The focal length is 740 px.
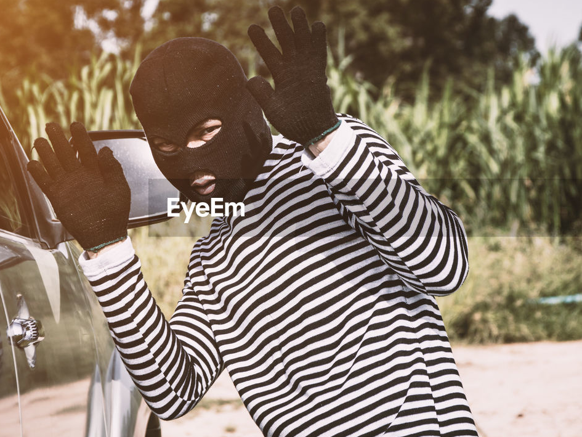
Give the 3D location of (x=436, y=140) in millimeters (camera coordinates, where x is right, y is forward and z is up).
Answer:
(1703, 8704, 914)

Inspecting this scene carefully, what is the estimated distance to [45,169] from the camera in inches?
59.0

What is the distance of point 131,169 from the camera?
2.00 metres

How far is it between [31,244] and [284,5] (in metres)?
38.0

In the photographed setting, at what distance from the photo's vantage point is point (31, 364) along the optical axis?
50.6 inches

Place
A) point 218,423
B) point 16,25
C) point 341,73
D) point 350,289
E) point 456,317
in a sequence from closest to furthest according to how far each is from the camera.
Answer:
1. point 350,289
2. point 218,423
3. point 456,317
4. point 341,73
5. point 16,25

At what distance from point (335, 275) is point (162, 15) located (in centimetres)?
3067

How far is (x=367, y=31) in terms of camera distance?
3776 cm

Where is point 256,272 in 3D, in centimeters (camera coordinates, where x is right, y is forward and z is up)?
(-7, 157, -11)

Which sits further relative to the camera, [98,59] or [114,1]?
[114,1]

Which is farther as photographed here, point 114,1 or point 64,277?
point 114,1

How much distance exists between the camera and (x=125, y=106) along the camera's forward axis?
25.6 ft

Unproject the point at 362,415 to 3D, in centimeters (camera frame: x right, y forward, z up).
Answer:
(14, 144, -38)

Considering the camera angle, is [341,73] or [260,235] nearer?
[260,235]

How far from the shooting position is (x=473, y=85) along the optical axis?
133ft

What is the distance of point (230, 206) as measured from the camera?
1.67m

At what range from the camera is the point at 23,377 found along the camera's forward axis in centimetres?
123

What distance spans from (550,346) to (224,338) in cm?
548

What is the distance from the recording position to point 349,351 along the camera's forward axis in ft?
4.76

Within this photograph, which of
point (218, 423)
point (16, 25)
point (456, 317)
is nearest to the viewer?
point (218, 423)

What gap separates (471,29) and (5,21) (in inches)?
1054

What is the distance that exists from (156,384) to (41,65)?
97.5 feet

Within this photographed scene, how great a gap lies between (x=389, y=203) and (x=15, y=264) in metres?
0.70
